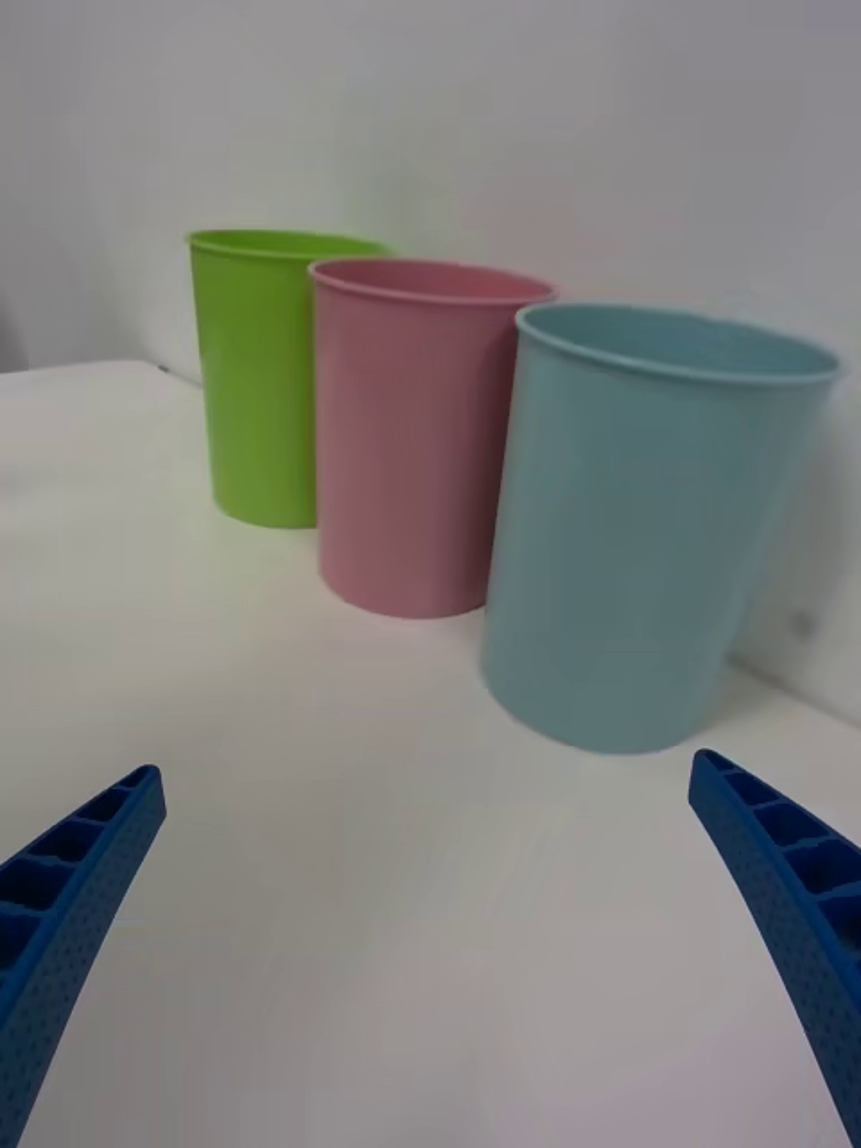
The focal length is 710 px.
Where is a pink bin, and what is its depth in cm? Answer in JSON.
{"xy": [413, 388], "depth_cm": 42.7}
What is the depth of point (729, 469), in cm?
32.3
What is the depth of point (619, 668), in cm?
38.4
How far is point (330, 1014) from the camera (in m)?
0.268
